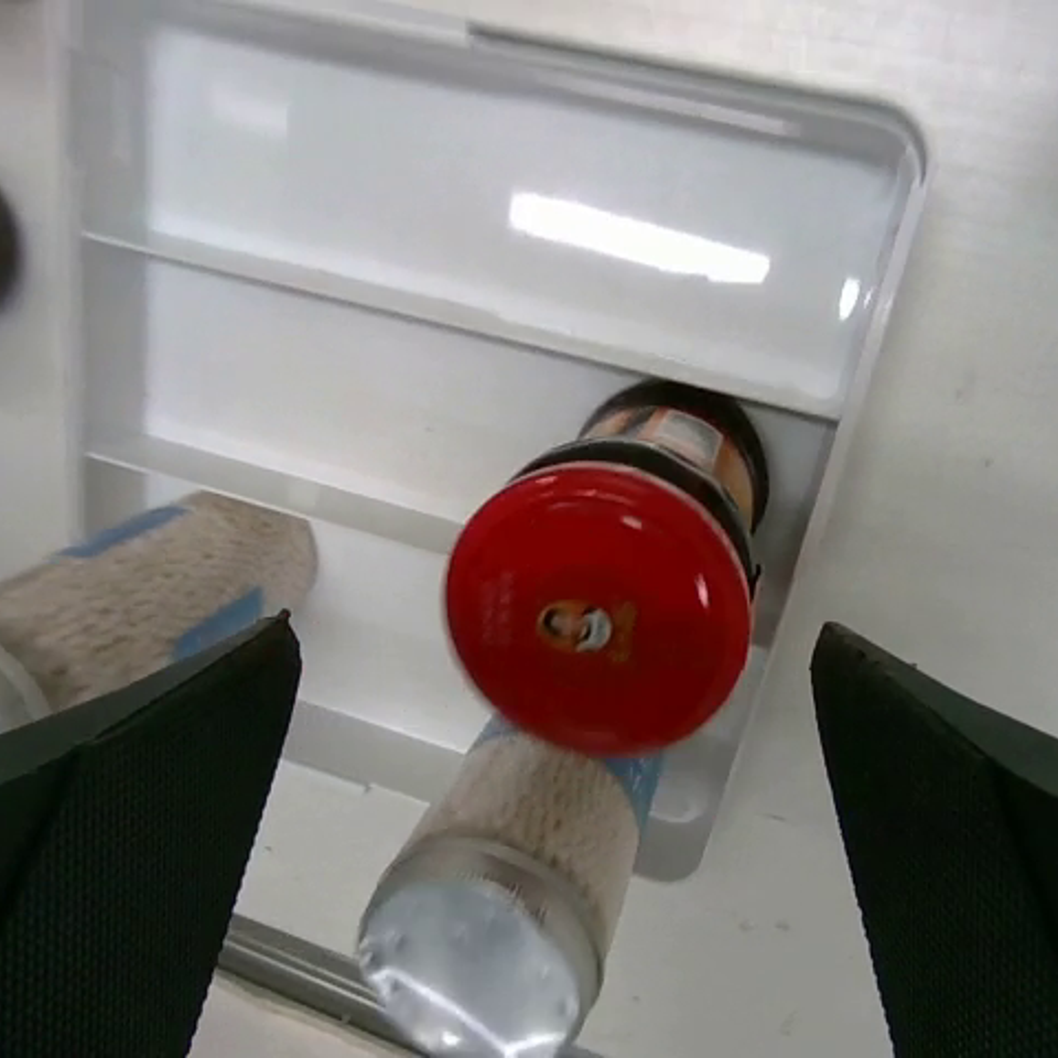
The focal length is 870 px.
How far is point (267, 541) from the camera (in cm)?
32.2
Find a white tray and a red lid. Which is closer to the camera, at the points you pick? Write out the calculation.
White tray: pixel (391, 236), depth ≈ 30.3 cm
Red lid: pixel (596, 583), depth ≈ 17.7 cm
Compare the depths: 17.7 < 30.3
Closer: red lid
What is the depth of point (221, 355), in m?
0.334
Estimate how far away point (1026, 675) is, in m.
0.303
